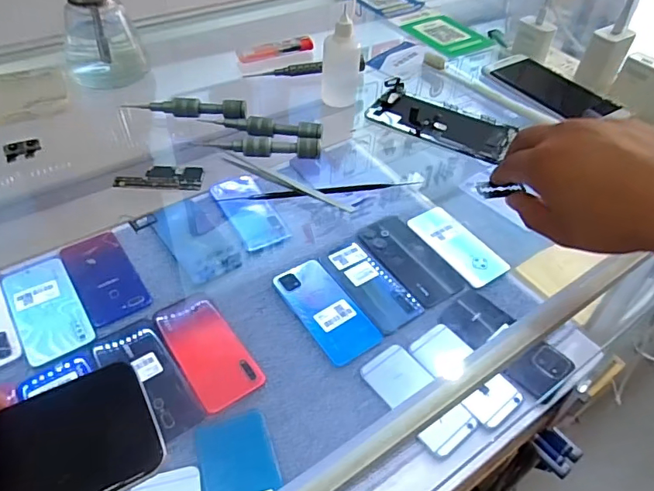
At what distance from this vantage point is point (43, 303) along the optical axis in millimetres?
640

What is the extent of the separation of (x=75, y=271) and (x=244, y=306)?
0.751ft

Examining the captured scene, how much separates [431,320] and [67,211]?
58.8 centimetres

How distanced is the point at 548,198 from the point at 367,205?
463 millimetres

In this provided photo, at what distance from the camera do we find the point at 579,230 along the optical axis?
32.6 cm

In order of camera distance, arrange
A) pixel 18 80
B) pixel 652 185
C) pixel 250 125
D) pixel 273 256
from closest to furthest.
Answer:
pixel 652 185
pixel 250 125
pixel 18 80
pixel 273 256

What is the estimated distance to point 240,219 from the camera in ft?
2.491

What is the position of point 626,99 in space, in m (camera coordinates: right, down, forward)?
(0.319, -0.155, 0.521)

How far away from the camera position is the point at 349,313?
64.6 cm

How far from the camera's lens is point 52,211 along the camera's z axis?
2.628ft

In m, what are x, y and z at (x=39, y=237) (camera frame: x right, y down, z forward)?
(-0.436, -0.012, 0.776)

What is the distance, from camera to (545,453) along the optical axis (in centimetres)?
77.0

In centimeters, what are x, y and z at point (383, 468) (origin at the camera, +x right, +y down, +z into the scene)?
(5.9, 23.3, 52.5)

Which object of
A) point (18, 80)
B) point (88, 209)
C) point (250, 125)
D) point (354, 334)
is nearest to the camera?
point (250, 125)

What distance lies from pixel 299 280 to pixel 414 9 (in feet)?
1.291

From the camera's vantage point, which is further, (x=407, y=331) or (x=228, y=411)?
(x=407, y=331)

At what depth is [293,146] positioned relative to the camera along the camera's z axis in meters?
0.424

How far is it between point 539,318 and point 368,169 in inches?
21.88

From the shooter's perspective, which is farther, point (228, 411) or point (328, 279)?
point (328, 279)

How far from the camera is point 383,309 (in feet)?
2.163

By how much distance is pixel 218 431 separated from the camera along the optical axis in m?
0.540

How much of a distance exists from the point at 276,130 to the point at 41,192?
0.541 metres

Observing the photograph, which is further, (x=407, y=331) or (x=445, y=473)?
(x=407, y=331)
